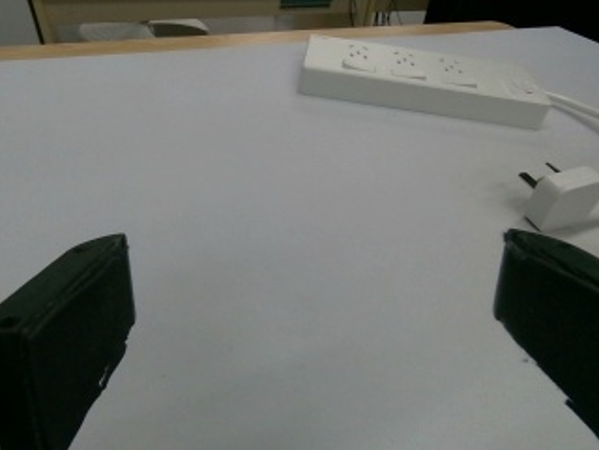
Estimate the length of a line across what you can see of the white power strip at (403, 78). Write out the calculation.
Actual size ≈ 21.0 cm
Edges: (304, 63), (549, 100)
Size in pixels = √((549 - 304)² + (100 - 63)²) = 248 px
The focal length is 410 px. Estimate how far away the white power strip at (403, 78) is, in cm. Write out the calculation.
Depth = focal length × actual size / size in pixels = 410 × 21.0 / 248 = 34.7 cm
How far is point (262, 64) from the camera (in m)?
0.403
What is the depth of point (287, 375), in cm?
16.7
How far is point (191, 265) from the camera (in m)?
0.206
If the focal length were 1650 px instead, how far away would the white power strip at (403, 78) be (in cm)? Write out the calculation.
Depth = focal length × actual size / size in pixels = 1650 × 21.0 / 248 = 139.7 cm
